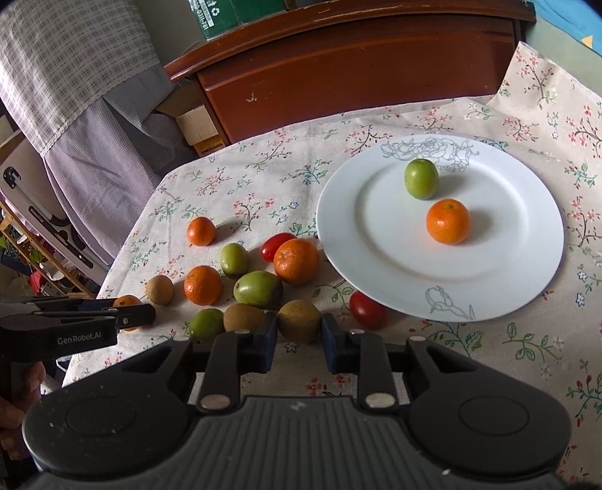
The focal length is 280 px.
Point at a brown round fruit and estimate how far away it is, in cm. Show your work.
Location: (299, 320)
Edge pixels: (299, 299), (299, 344)
Apparent size = 344 − 299 = 45 px
True size ≈ 2.3 cm
Depth = focal length × true size / apparent size = 280 × 2.3 / 45 = 14.3 cm
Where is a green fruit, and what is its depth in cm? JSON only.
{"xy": [421, 178], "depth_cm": 19.8}
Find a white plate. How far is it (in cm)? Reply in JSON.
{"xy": [376, 256], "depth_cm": 18.8}
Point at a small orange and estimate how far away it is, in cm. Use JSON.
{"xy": [449, 221], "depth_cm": 16.4}
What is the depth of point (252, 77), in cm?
30.7
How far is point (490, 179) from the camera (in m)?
0.203
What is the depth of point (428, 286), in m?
0.159
